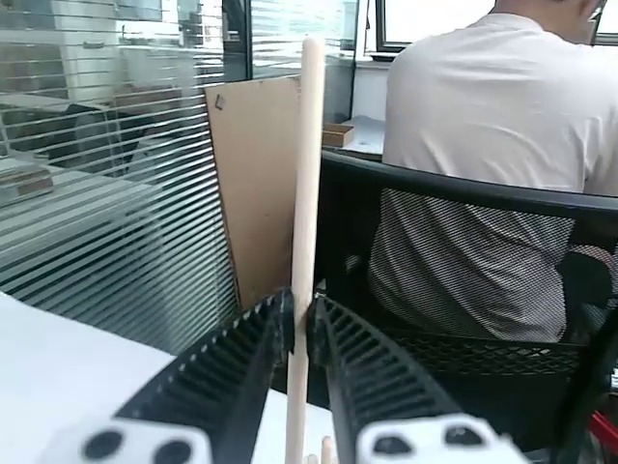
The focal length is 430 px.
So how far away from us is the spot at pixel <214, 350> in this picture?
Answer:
About 104 millimeters.
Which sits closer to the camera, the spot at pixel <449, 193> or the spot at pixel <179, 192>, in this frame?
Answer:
The nearer one is the spot at pixel <449, 193>.
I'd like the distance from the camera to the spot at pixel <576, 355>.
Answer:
Depth: 693 millimeters.
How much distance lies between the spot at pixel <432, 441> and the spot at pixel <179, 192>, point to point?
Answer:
About 1111 millimeters apart.
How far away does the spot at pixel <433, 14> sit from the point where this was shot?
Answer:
1862 millimeters.
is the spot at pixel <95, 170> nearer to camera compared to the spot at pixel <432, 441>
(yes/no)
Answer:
no
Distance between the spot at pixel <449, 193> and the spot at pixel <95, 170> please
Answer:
Somewhere around 722 millimeters.
